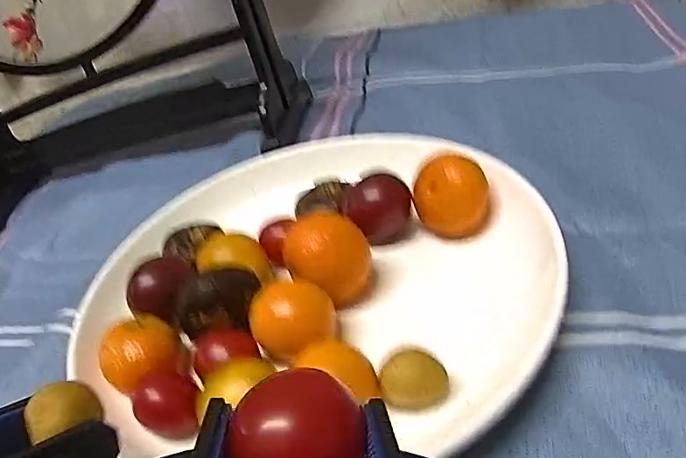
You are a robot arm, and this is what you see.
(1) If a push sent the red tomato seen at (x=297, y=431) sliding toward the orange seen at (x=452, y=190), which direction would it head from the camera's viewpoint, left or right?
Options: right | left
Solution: right
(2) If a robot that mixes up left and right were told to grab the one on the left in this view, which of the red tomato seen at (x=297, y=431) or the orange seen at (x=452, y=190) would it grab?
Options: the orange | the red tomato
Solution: the orange
